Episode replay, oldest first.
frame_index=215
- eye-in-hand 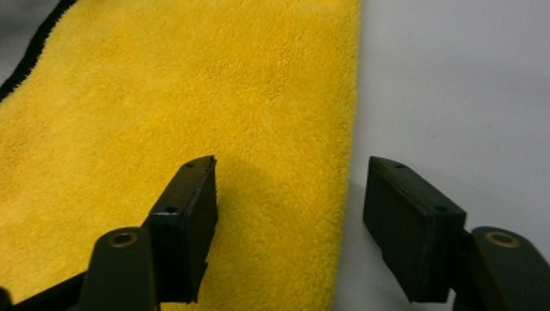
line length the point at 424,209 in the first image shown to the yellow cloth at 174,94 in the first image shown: 9.1 cm.
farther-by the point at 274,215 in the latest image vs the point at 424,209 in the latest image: 2.3 cm.
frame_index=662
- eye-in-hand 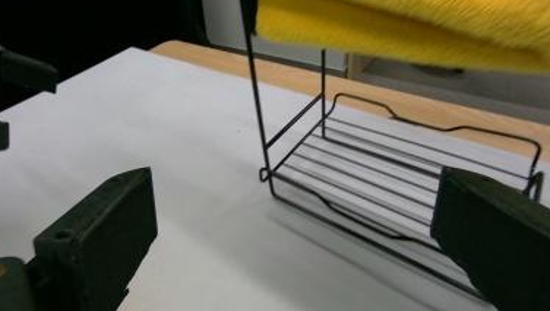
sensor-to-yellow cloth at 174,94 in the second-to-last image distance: 11.6 cm.
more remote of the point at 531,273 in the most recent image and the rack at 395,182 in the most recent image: The rack at 395,182 in the most recent image.
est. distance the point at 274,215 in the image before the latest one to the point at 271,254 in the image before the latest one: 1.1 cm.
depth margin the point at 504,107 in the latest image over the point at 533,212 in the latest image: 131.2 cm.
